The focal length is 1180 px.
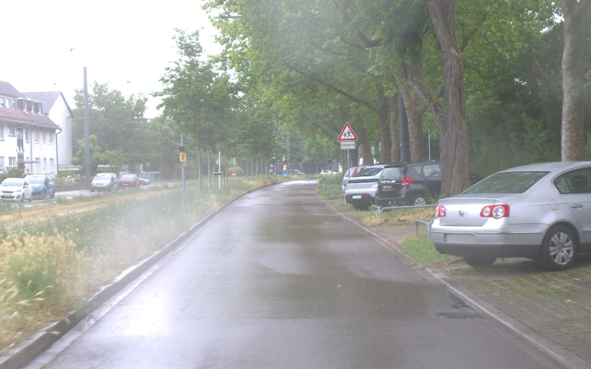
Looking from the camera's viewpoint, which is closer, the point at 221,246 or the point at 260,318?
the point at 260,318

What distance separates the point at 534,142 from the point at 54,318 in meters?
35.4

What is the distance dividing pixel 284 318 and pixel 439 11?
899 inches

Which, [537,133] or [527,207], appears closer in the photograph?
[527,207]

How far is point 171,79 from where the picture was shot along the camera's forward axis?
160 feet

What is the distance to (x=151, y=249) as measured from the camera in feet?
64.3

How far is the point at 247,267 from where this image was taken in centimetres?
1837

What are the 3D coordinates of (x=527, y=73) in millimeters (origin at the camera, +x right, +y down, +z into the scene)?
(8545, -4069, 43459)

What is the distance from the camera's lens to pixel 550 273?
16.1 m

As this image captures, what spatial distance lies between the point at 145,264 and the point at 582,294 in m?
6.72

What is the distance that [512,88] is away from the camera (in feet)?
143

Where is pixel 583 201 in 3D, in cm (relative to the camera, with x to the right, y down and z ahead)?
(395, 23, 1621)

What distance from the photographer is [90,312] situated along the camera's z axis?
11.6 m

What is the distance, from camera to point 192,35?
4799 cm

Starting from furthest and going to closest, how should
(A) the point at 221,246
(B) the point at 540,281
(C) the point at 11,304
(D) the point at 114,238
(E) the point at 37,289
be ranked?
(A) the point at 221,246
(D) the point at 114,238
(B) the point at 540,281
(E) the point at 37,289
(C) the point at 11,304

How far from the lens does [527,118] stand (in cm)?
4346

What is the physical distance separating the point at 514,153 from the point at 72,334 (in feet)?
124

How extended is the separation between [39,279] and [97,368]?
8.47 ft

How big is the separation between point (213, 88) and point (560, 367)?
130 ft

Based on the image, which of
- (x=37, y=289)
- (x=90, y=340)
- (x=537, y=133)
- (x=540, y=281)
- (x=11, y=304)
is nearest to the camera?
(x=11, y=304)

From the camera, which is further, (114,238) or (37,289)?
(114,238)

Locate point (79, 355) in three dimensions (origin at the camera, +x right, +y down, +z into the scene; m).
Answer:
(-1.76, 1.39, 9.58)

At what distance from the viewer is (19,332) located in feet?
31.7
